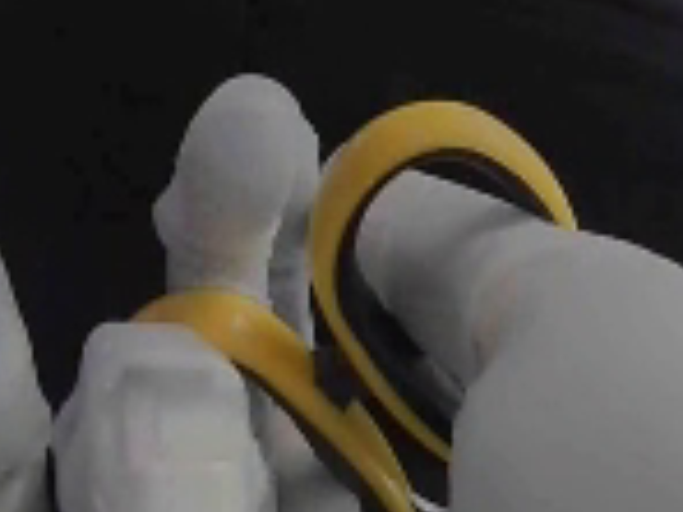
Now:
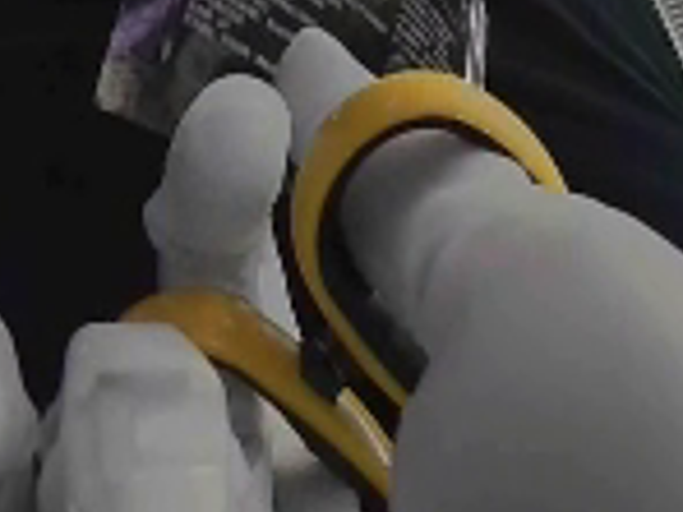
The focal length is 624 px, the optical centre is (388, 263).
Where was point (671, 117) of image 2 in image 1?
out of view
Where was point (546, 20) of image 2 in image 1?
out of view
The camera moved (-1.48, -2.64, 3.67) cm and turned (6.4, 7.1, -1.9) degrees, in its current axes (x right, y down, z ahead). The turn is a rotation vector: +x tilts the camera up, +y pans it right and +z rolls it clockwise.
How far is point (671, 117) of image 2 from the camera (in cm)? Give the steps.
In image 1: out of view, so can't triangulate
Depth ≈ 143.6 cm
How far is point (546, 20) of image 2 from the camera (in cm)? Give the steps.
In image 1: out of view, so can't triangulate
Depth ≈ 135.9 cm
